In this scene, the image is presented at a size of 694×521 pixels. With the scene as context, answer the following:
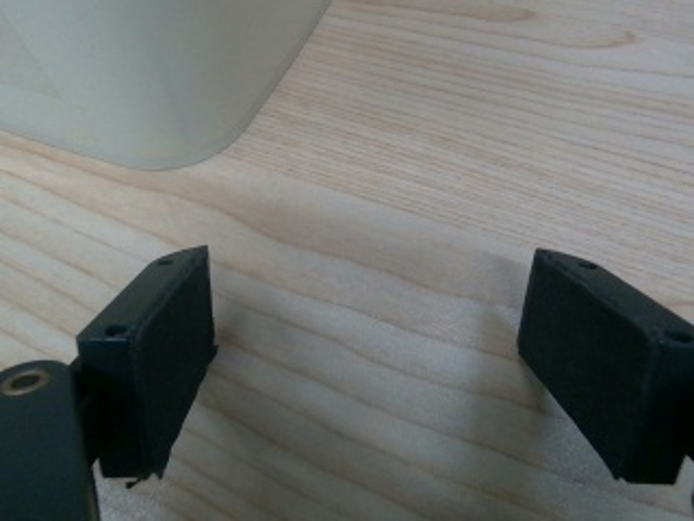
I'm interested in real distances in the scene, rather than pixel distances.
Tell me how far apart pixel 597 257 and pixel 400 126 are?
0.06m

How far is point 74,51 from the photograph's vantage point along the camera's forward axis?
91 mm

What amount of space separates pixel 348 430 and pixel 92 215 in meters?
0.08

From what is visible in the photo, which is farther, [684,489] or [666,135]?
[666,135]

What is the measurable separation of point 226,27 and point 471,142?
0.237 feet

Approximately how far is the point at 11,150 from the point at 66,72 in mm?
49

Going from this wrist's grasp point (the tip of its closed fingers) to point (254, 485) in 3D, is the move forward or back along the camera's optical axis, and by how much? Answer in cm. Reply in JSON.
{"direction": "back", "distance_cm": 2.2}

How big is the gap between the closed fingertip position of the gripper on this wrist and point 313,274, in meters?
0.01

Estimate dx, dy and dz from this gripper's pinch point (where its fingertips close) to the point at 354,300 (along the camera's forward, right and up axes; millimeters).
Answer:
(-2, -1, -3)

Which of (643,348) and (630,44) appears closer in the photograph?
(643,348)

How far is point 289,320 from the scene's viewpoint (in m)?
0.11

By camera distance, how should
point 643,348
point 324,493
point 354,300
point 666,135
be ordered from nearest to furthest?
point 643,348 < point 324,493 < point 354,300 < point 666,135

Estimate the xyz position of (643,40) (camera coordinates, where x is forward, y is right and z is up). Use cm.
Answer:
(16.0, 9.7, 7.3)

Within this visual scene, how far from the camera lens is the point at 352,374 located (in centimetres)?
10.2

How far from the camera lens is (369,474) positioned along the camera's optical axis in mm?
93

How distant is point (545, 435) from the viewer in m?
0.10

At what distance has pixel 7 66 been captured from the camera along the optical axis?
3.96 inches

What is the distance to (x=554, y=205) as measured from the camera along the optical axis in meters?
0.13

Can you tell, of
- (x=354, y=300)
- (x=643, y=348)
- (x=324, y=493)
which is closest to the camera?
(x=643, y=348)

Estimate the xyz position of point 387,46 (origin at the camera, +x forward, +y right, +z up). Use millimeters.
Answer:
(155, 13, 70)

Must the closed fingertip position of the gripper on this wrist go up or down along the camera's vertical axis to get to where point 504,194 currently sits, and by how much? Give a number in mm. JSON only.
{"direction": "up", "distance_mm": 24}

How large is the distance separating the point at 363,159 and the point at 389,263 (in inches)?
1.31

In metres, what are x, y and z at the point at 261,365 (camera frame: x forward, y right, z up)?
(0.102, -0.019, -0.023)

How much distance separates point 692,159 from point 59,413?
0.524 feet

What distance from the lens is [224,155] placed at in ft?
0.43

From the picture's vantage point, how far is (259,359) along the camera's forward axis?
103mm

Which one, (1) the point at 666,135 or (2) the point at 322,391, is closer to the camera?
(2) the point at 322,391
